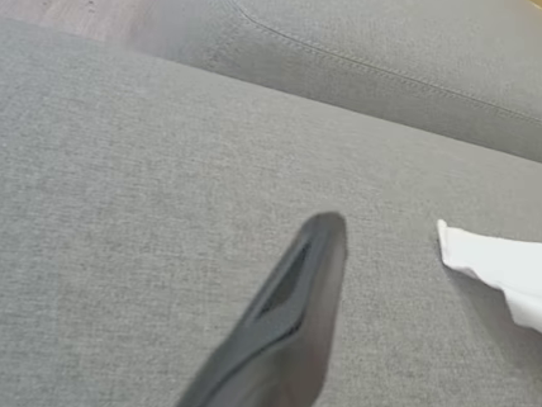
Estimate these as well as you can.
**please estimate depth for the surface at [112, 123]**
31.2 cm

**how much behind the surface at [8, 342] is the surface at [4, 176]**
5.4 cm

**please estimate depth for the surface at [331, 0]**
61.5 cm

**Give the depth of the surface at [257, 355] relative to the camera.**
8.2 cm

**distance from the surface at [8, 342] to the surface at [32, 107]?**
13.0 cm

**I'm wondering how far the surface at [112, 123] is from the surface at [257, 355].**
24.7 cm

